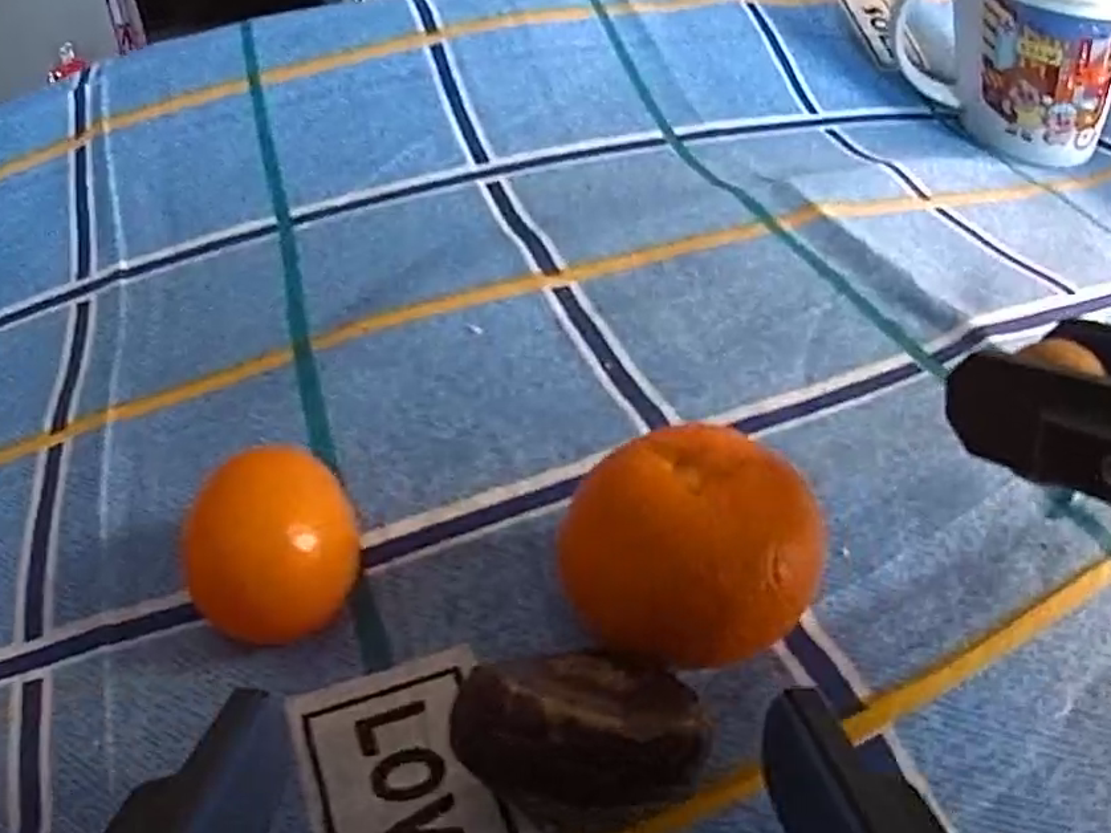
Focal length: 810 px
Identify whichever of the cartoon mug and the tangerine at (690, 537) lies farther from the camera.
=> cartoon mug
What's the as-the-crow-flies distance from the tangerine at (690, 537) to the cartoon mug at (1036, 11)? I need it in cm. Digits only.
=> 30.1
how long is the dark fruit at (586, 730) actually, not in the image
I need it in cm. Digits only.
=> 3.8
From where this photo was taken, how far away is the dark fruit at (586, 730)? I need it in cm. Digits only.
=> 10.8
